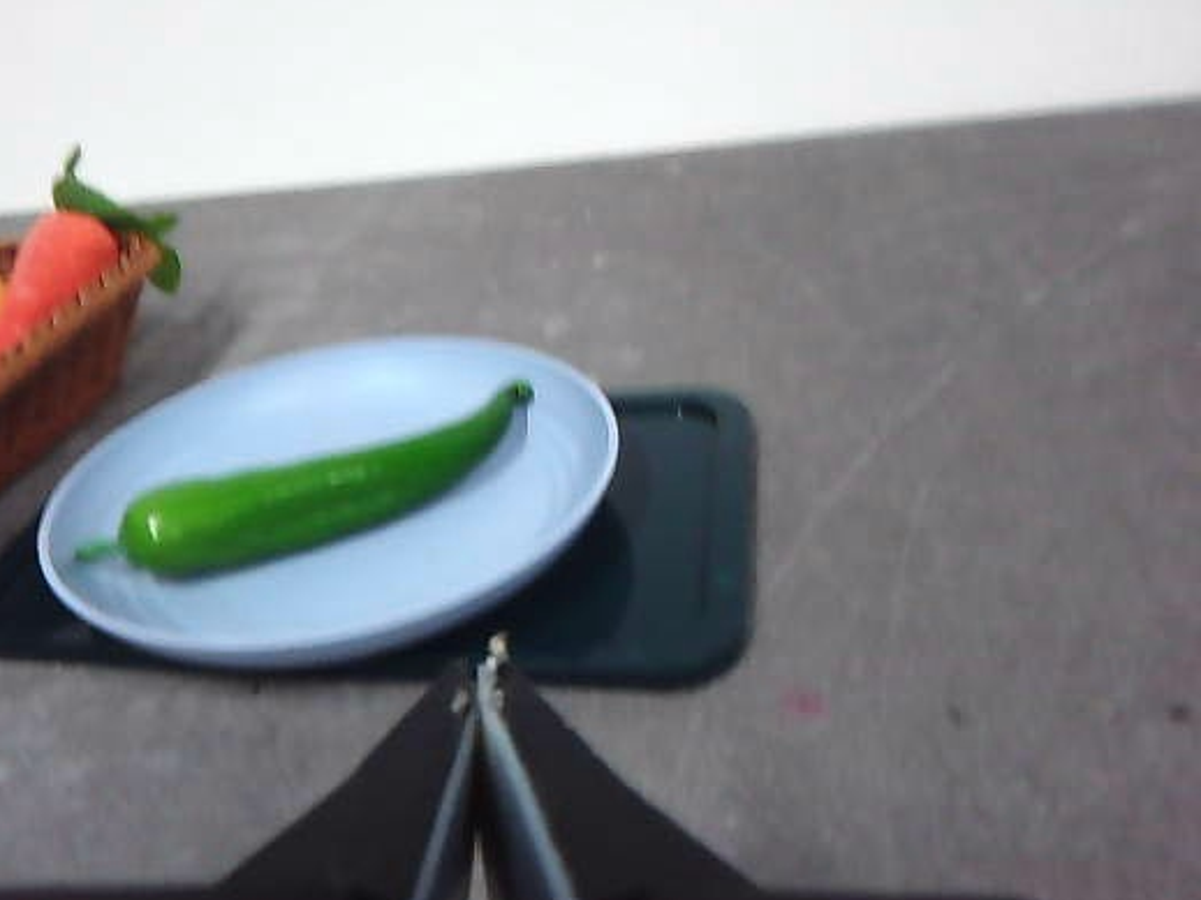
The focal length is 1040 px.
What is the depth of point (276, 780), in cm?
28.7
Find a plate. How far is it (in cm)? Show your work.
Position in the image: (380, 588)
Opposite edges: (47, 575), (615, 433)
Apparent size = sqrt((615 - 47)**2 + (575 - 433)**2) = 585 px
Actual size ~ 18.8 cm
Depth = focal length * actual size / apparent size = 1040 * 18.8 / 585 = 33.4 cm
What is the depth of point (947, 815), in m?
0.248
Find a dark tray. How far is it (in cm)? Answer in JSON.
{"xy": [642, 605], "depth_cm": 32.2}
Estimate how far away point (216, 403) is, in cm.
42.2
